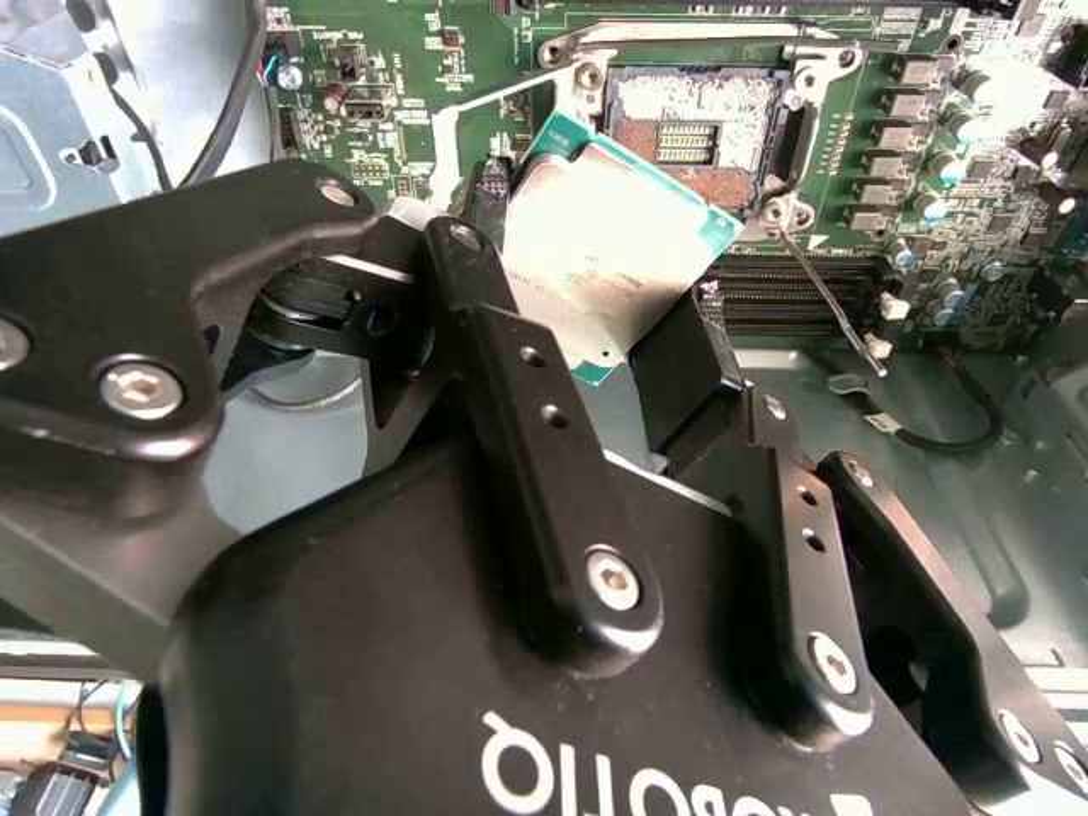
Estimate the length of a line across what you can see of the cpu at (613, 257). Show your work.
True span: about 4.4 cm
Opposite edges: (521, 173), (668, 307)
Span in the image = sqrt((668 - 521)^2 + (307 - 173)^2) = 199 px
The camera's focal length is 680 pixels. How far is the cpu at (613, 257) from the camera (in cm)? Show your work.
Depth = focal length * true span / span in the image = 680 * 4.4 / 199 = 15.0 cm
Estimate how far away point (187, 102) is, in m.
0.238
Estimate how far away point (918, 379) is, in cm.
28.1
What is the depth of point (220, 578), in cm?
5.9
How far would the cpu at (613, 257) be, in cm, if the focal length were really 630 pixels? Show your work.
Depth = focal length * true span / span in the image = 630 * 4.4 / 199 = 13.9 cm
